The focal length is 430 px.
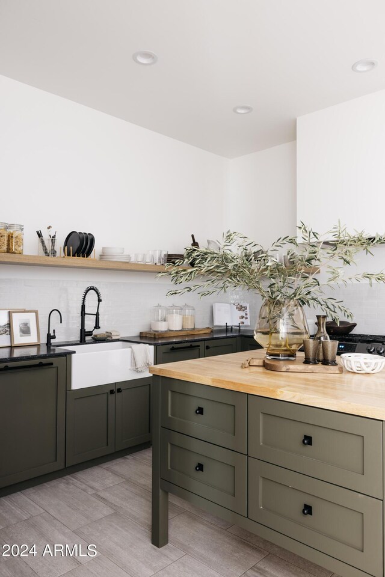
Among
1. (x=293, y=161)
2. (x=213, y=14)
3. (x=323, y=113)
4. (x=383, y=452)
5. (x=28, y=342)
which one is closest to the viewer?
(x=383, y=452)

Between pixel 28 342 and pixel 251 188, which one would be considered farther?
pixel 251 188

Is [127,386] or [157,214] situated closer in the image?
[127,386]

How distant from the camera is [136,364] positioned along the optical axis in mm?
3840

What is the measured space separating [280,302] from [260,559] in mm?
1386

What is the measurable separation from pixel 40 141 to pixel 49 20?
1176 mm

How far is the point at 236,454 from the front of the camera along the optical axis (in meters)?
2.01

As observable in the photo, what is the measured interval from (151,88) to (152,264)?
165 centimetres

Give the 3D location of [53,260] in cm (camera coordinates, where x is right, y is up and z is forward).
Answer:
(-115, 23, 357)

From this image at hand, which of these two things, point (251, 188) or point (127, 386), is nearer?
point (127, 386)

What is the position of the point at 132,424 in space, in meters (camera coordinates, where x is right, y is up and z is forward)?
(-0.53, -1.21, 3.83)

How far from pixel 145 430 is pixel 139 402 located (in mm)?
273

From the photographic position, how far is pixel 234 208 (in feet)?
19.2

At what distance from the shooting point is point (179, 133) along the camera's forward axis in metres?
4.96

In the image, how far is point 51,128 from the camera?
13.1ft

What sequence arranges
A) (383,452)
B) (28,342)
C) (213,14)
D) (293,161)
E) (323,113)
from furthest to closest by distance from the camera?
(293,161) > (323,113) > (28,342) > (213,14) > (383,452)

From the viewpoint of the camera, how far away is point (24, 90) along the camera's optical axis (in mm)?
3803

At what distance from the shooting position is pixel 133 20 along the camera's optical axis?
2926mm

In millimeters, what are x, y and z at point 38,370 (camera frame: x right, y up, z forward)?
(-1133, -603, 3154)

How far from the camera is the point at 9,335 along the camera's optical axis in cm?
359

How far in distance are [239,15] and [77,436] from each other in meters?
3.30

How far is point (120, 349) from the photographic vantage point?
3789 millimetres

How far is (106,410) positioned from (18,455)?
79cm
